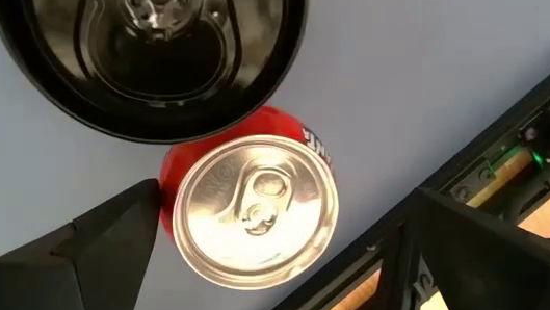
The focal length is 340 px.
- camera distance difference pixel column 33, row 225 vs the red can at pixel column 255, row 211: 2.9 in
- depth to pixel column 437, row 162: 8.7 in
- depth of pixel column 232, row 252: 4.2 in
- pixel column 378, row 65 depth estimate: 7.9 in
- pixel column 361, row 266 distance to camera: 8.7 in
